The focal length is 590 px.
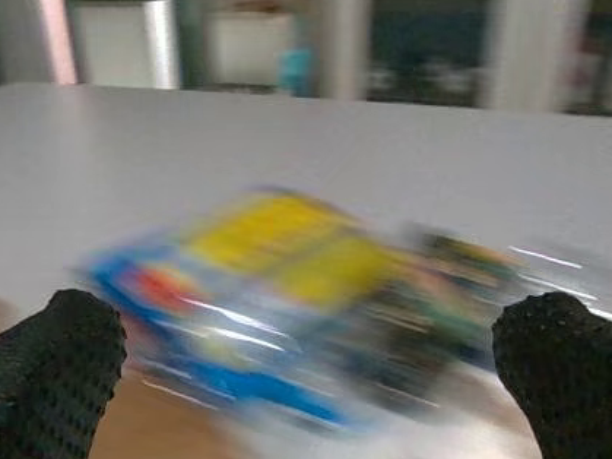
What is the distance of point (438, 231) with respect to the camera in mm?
378

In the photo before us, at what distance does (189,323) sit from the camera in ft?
0.792

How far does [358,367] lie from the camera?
24.1 cm

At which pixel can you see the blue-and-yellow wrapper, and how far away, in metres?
(288, 293), 0.258 metres

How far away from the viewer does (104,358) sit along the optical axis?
91 mm

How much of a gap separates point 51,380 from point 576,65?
106.9 cm

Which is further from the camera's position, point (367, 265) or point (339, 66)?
point (339, 66)

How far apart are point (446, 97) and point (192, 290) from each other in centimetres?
91.7

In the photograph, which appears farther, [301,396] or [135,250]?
[135,250]

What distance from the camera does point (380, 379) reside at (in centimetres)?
23.5

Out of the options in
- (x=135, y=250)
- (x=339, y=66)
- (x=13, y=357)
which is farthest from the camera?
(x=339, y=66)

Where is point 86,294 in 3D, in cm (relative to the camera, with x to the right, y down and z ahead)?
(-3.7, 1.1, 9.8)

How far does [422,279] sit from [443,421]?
0.280 ft

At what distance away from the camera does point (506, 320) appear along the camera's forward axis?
0.342 feet

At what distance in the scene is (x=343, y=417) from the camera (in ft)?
0.728

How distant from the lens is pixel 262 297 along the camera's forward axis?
25.5cm

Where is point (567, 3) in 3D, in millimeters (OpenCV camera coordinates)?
(397, -343, 944)

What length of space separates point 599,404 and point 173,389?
7.51 inches
